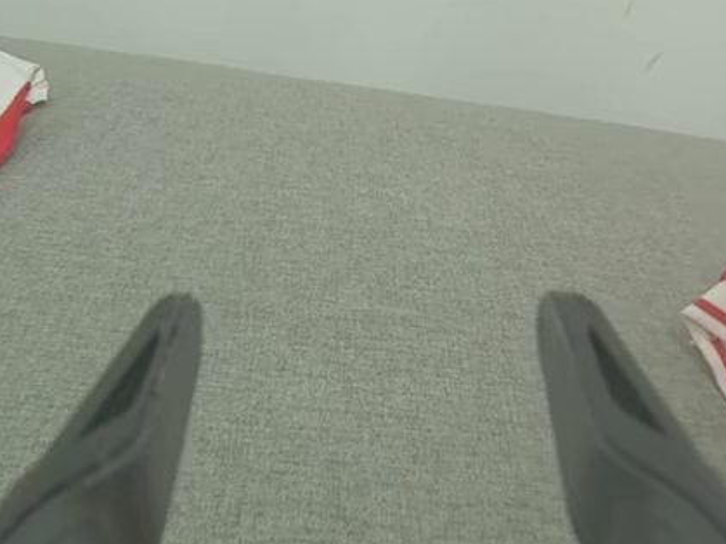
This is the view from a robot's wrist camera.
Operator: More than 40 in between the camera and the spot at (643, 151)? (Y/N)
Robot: N.
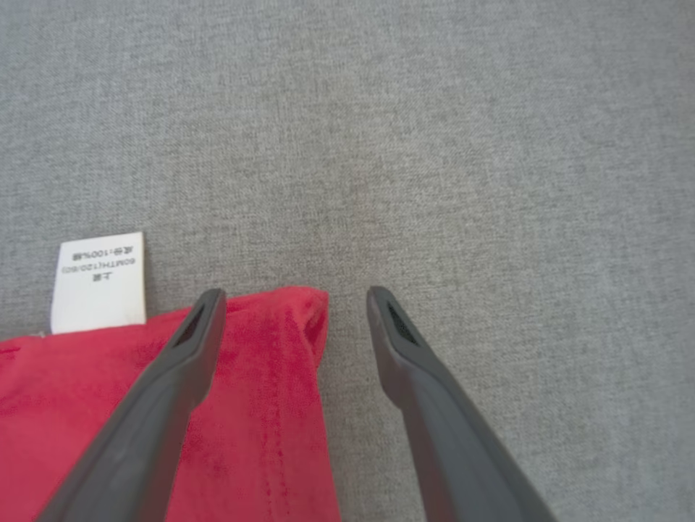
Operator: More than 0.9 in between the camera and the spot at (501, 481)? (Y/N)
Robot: Y.
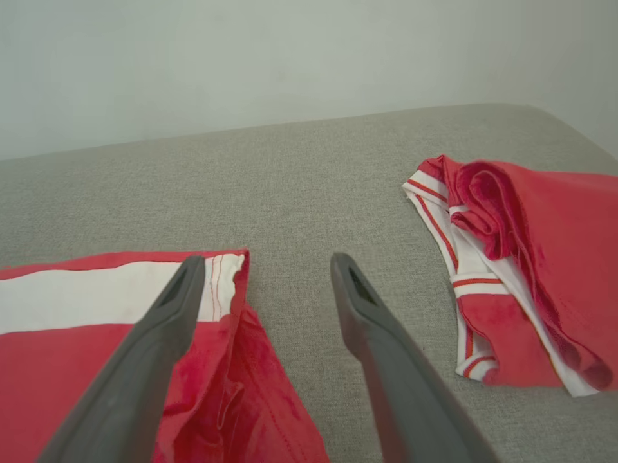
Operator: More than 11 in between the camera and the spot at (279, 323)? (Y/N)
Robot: N.
